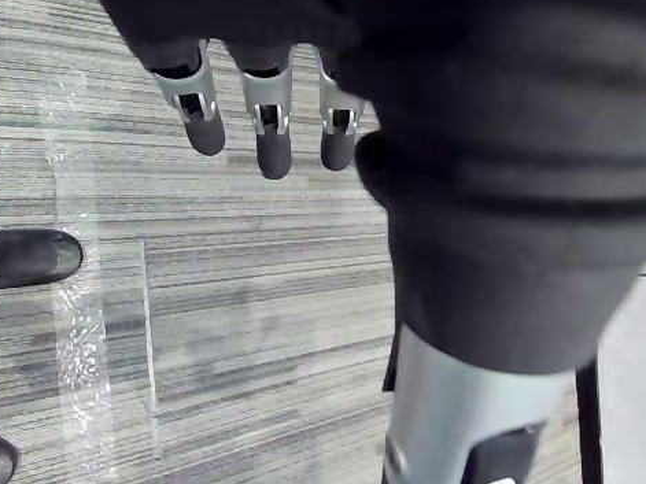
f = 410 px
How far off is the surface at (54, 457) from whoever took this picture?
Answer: 51.8cm.
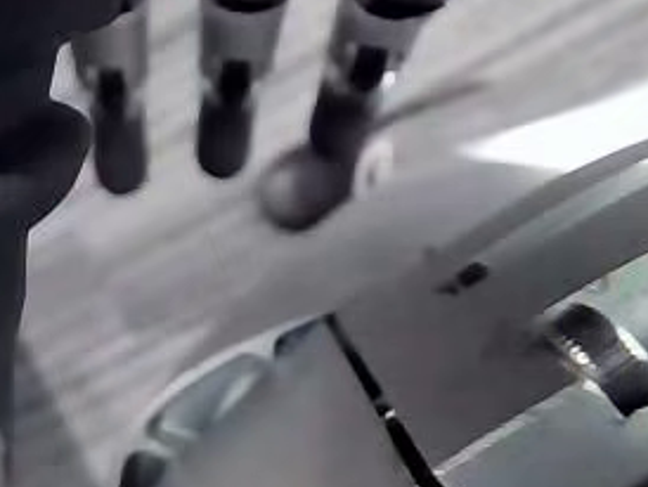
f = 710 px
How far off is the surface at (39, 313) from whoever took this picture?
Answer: 56.9cm.
